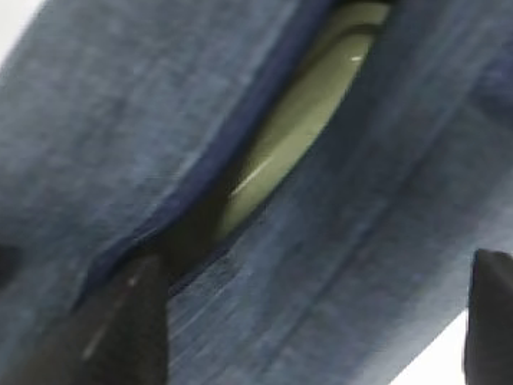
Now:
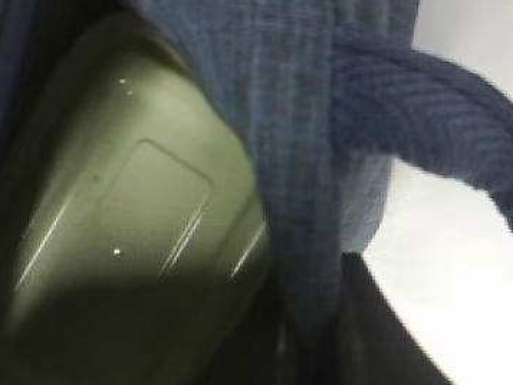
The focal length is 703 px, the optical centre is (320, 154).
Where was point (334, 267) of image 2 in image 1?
on the gripper
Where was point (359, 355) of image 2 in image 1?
on the gripper
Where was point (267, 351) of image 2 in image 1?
on the gripper
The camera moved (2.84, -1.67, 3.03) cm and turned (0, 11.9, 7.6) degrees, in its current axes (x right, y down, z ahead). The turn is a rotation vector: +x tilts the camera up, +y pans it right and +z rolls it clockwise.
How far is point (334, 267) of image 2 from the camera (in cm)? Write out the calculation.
In image 1: it moves with the camera, so can't triangulate
Estimated depth ~ 10.7 cm
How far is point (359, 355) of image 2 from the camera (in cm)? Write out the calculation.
In image 1: it moves with the camera, so can't triangulate
Estimated depth ~ 8.6 cm
